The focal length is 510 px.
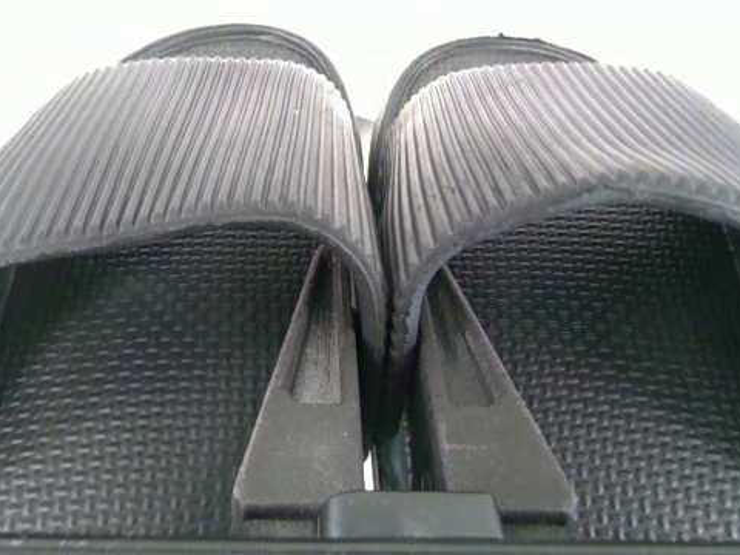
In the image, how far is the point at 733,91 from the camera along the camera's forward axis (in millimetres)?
435

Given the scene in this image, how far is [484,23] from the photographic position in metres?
0.409

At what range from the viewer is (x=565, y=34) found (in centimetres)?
41.7

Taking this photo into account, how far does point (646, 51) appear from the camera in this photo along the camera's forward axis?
0.419m

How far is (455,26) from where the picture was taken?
0.406 meters

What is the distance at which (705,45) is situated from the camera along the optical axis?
16.16 inches

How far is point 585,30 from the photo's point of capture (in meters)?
0.415

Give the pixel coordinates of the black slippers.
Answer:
(204, 170)

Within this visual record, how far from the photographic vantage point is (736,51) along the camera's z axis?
41.0 cm
